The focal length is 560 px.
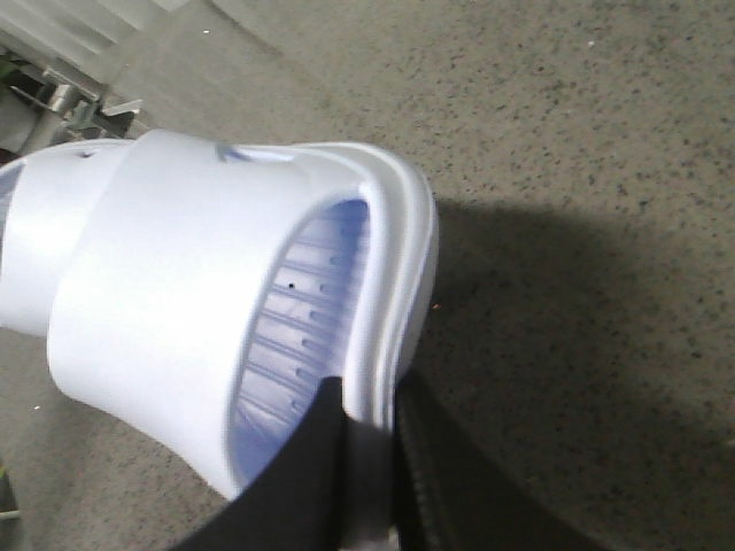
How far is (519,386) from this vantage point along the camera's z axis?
20.7 centimetres

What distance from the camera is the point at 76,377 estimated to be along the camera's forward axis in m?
0.150

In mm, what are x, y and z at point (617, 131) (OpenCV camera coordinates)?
(98, -53, 226)

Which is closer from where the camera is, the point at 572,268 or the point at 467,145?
the point at 572,268

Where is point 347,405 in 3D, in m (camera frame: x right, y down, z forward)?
(-0.004, 0.024, 0.096)

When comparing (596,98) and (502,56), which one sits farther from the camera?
(502,56)

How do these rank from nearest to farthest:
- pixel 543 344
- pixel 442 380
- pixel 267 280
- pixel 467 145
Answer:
pixel 267 280 → pixel 543 344 → pixel 442 380 → pixel 467 145

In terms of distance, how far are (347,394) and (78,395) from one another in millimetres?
99

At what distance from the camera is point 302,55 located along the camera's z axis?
484mm

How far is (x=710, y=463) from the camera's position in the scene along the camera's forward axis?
0.157 meters

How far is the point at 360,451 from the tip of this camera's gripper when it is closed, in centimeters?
2.4

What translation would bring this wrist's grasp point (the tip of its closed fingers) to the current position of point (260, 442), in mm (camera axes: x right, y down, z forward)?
(-29, 13, 24)

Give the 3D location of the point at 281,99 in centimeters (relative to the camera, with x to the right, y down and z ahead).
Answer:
(-7.6, -13.8, 47.4)

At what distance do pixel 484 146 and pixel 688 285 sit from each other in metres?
0.124

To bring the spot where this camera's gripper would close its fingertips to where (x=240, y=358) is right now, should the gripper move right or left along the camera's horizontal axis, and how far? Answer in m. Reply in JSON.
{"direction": "left", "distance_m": 0.030}

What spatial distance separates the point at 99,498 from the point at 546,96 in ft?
1.256

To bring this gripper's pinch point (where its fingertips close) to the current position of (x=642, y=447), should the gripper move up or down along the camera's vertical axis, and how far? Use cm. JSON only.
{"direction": "down", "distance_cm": 2.3}

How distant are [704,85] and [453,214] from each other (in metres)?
0.112

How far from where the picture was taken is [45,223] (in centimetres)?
20.3

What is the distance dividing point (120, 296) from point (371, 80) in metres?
0.282

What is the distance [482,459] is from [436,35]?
0.318m

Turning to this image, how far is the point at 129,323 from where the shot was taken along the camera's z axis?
139 mm

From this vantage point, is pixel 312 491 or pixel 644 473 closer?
pixel 312 491

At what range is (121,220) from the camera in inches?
5.89

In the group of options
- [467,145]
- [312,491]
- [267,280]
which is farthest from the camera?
[467,145]

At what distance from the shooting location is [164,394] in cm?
13.5

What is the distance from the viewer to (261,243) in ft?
0.430
